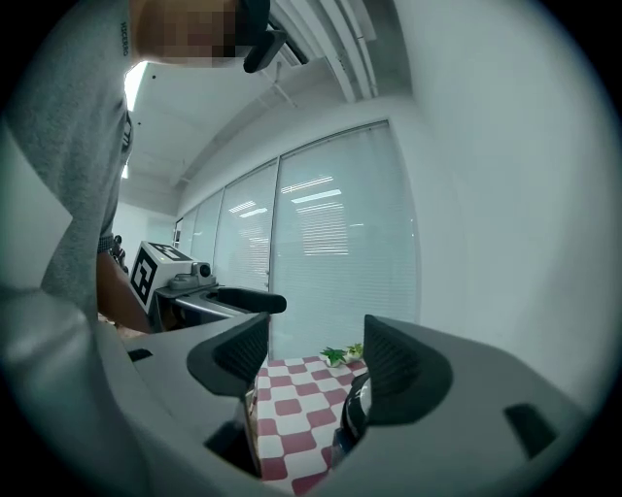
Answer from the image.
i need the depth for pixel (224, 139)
Close to 214.0 centimeters.

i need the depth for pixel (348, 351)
Close to 61.2 centimeters.

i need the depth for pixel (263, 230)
Close to 133.8 centimeters.

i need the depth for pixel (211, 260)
Close to 180.7 centimeters.

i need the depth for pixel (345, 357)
Close to 60.0 centimeters.

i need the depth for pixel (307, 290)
Close to 102.3 centimeters.

